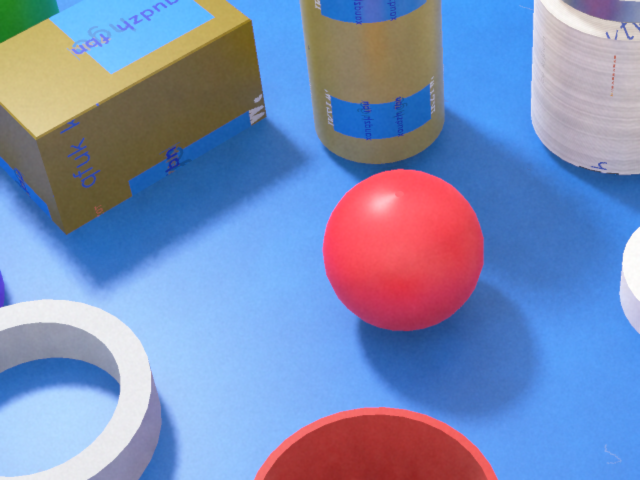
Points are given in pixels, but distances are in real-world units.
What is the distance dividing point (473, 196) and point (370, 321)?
4.05 inches

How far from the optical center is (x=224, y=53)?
2.171ft

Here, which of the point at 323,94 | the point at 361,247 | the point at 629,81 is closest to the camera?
the point at 361,247

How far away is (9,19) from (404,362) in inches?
10.56

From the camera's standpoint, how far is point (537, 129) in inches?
26.38

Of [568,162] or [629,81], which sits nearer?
[629,81]

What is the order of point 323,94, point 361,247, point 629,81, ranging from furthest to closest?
point 323,94 → point 629,81 → point 361,247

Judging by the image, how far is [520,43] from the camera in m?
0.73

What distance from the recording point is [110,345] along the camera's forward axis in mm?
585

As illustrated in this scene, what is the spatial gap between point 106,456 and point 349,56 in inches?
7.97

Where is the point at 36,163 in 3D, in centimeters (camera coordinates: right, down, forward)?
(-12.6, -3.4, 63.8)

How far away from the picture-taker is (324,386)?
1.942 ft

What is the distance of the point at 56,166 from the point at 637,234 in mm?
254

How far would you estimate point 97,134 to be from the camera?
2.097ft

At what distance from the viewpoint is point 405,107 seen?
64.7 centimetres

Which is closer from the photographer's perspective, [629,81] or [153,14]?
[629,81]

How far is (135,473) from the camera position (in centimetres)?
56.5

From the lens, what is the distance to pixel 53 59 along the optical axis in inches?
25.70

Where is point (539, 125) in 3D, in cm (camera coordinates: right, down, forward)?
(10.2, -5.3, 66.6)

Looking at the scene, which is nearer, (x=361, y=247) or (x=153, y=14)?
(x=361, y=247)

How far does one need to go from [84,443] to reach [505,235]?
206 mm

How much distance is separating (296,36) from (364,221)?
20.6cm

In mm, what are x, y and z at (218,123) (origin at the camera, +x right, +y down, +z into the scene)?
(-49, -56, 686)
